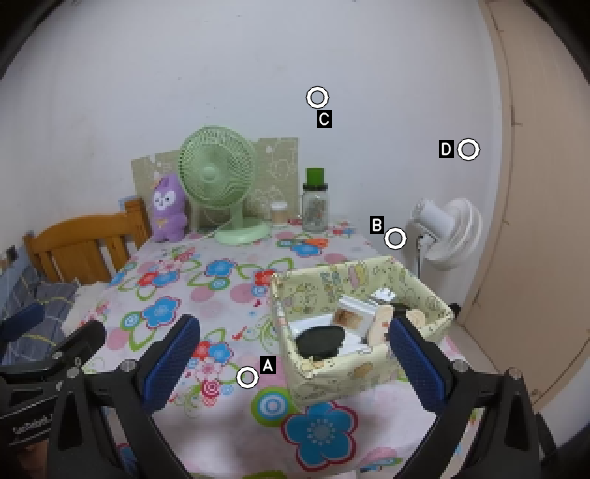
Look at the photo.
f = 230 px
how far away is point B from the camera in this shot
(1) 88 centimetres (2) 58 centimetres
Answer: 1
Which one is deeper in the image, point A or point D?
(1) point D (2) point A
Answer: 1
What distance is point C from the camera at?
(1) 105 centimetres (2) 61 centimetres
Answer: 2
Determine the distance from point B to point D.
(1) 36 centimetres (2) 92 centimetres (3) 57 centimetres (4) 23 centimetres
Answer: 3
